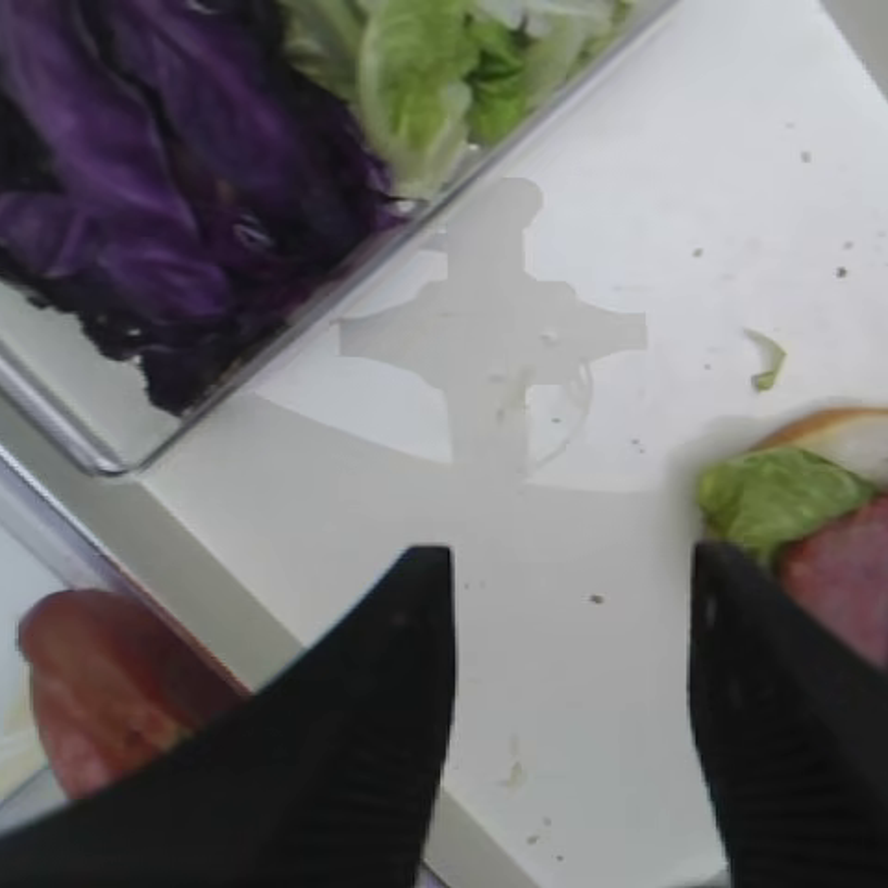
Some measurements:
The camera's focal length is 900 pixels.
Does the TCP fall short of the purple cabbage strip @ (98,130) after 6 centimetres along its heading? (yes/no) Yes.
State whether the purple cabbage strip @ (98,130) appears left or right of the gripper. I'm going with left.
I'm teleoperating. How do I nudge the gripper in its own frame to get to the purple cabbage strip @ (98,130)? It's 10.7 centimetres to the left, 5.2 centimetres up and 11.6 centimetres forward in the gripper's frame.
